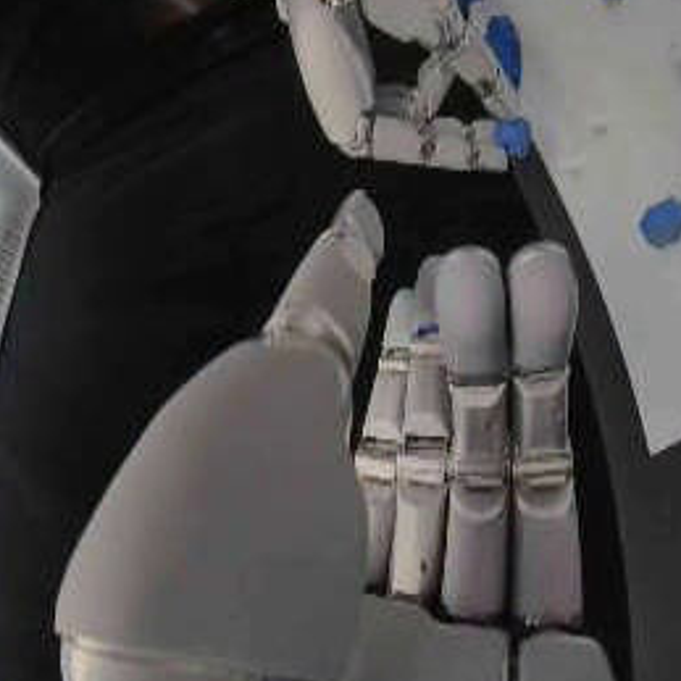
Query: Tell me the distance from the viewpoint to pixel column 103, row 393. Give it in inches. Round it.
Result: 30 inches
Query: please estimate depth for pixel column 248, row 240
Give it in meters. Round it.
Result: 0.85 meters
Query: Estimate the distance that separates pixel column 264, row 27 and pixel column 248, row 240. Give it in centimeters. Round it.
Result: 89 centimeters
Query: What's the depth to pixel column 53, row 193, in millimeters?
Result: 1152 millimeters
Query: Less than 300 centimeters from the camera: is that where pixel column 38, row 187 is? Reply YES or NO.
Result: YES
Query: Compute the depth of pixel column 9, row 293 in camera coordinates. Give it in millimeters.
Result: 967 millimeters
